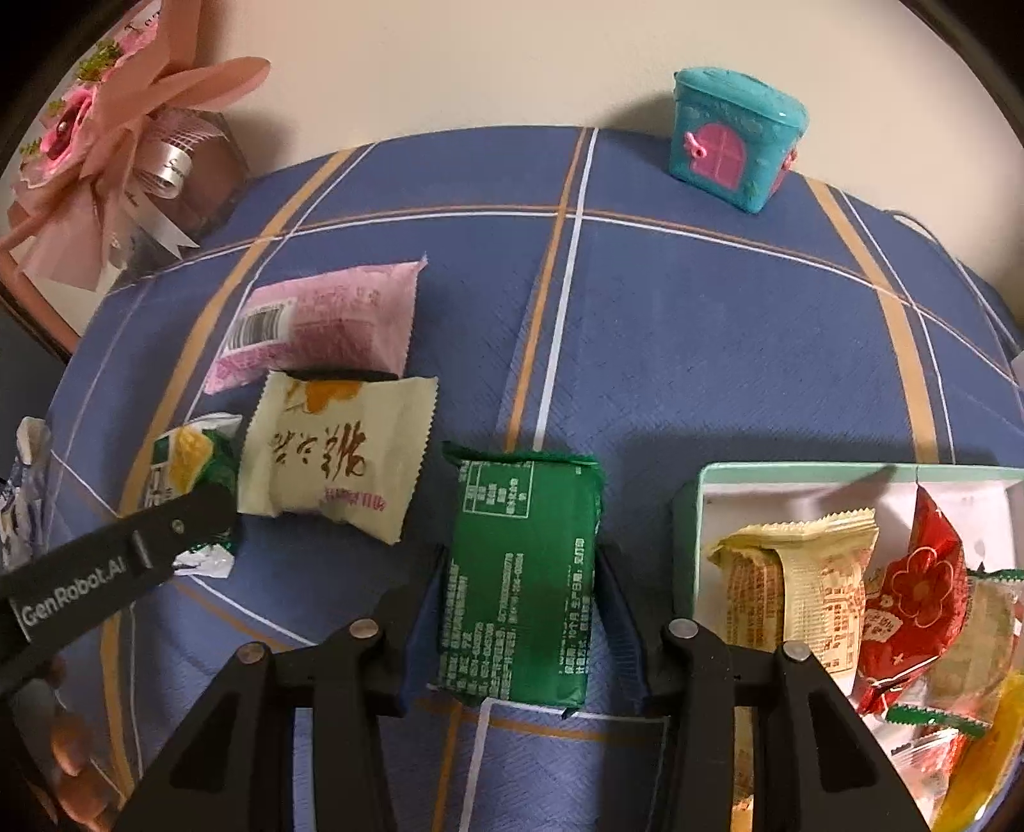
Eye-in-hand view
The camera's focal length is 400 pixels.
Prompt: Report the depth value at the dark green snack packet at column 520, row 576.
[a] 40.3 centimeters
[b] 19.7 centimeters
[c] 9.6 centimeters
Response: [c]

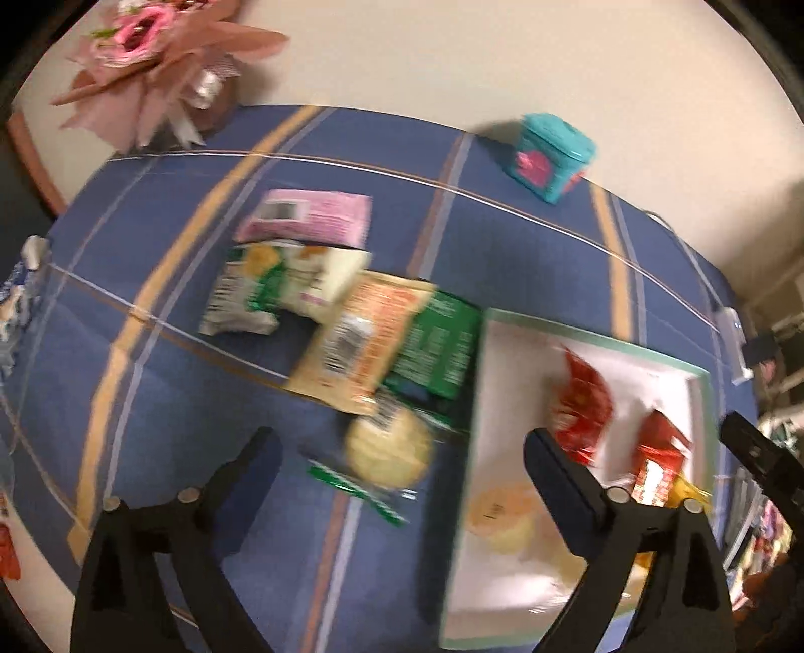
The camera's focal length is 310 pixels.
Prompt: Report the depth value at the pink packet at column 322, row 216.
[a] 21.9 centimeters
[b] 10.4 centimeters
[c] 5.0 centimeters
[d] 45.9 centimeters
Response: [a]

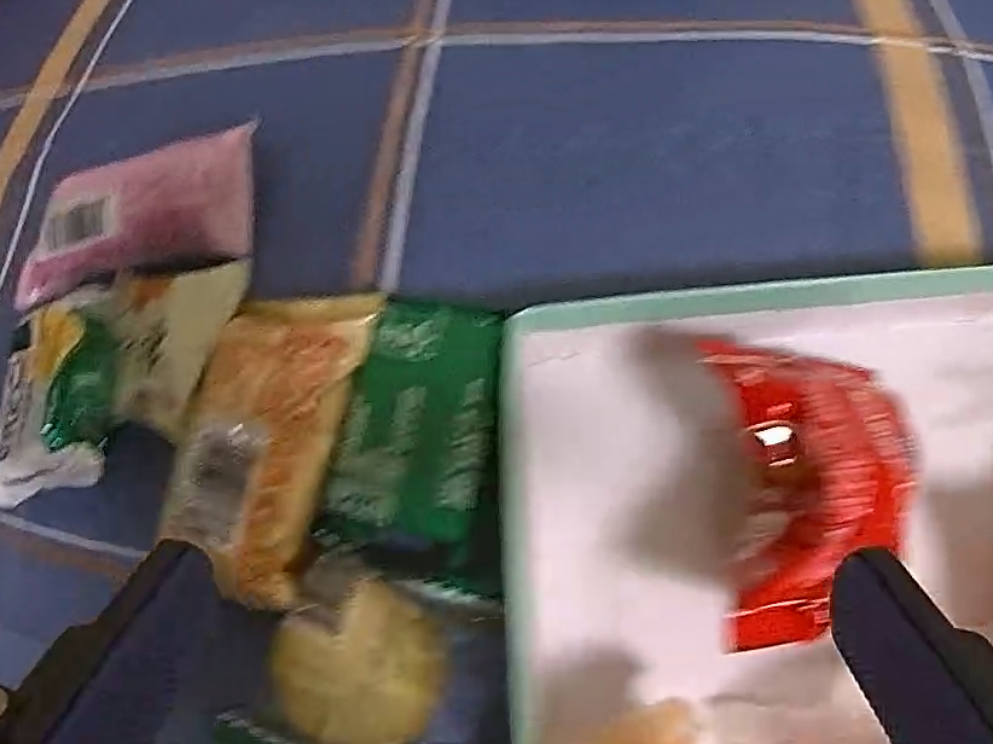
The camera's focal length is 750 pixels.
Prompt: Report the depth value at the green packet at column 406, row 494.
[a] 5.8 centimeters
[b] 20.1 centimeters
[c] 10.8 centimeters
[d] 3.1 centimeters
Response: [b]

